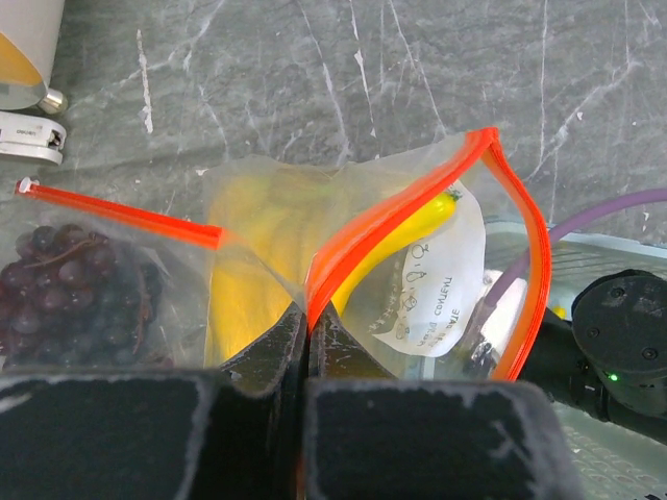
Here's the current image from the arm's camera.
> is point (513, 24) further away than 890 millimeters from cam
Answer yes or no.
no
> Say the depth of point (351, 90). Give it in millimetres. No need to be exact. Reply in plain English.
The z-distance from the camera to point (351, 90) is 437 millimeters.
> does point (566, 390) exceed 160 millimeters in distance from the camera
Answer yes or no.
yes
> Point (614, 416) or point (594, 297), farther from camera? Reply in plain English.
Between point (614, 416) and point (594, 297), the one lying at greater depth is point (614, 416).
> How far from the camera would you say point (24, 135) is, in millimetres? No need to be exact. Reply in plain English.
Point (24, 135) appears at a camera distance of 353 millimeters.
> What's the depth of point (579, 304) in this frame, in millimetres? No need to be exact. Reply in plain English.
The camera is separated from point (579, 304) by 234 millimeters.
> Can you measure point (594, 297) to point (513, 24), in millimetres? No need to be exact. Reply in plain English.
The distance from point (594, 297) to point (513, 24) is 390 millimeters.
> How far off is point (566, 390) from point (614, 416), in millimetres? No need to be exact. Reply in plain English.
Point (614, 416) and point (566, 390) sit about 31 millimeters from each other.
